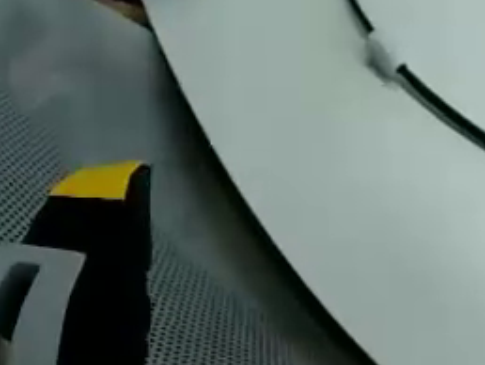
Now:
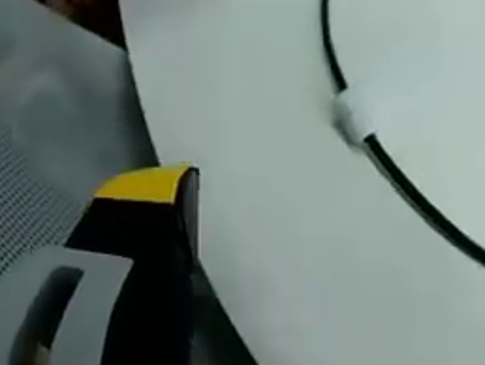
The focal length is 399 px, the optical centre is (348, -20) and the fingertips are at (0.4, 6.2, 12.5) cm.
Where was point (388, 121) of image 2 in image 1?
[413, 56]
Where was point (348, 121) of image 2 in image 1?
[381, 57]
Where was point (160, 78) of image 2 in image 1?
[190, 49]
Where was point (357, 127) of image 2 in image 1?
[390, 61]
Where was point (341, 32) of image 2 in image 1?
out of view
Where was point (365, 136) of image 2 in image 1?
[397, 67]
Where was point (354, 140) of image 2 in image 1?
[387, 73]
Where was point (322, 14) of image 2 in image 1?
out of view
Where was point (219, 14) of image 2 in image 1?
out of view
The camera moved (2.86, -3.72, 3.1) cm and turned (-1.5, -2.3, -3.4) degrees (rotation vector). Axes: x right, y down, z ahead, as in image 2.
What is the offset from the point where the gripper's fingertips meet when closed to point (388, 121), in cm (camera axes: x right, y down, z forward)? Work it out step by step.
Same point in image 1: (413, 56)
Lens distortion: small
With the camera's turn undone = (413, 56) rotated by (1.5, 2.3, 3.4) degrees = (425, 50)
Parallax in y = 50 - 121 = -71 px
Pixels from centre = 50 - (-20) = 70 px
Depth = (focal length * move down - pixels from centre * move ahead) / parallax = (399 * (-3.72) - 70 * 3.1) / (-71) = (-1484.28 - 217) / (-71) = -1701.28 / (-71) = 24.0 cm
Right of the camera: about 2.5 cm
Down from the camera: about 8.8 cm
Offset = (right, down, depth) - fingertips = (2.5, 8.8, 24.0) - (0.4, 6.2, 12.5) = (2.1, 2.6, 11.5) cm
Between the fingers? no
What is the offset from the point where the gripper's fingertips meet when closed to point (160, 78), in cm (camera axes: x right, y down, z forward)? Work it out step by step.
Same point in image 1: (190, 49)
Lens distortion: too large to triangulate
Depth: about 29.4 cm
Right of the camera: about -15.4 cm
Down from the camera: about 8.0 cm
Offset = (right, down, depth) - fingertips = (-15.4, 8.0, 29.4) - (0.4, 6.2, 12.5) = (-15.8, 1.8, 16.9) cm
Between the fingers? no
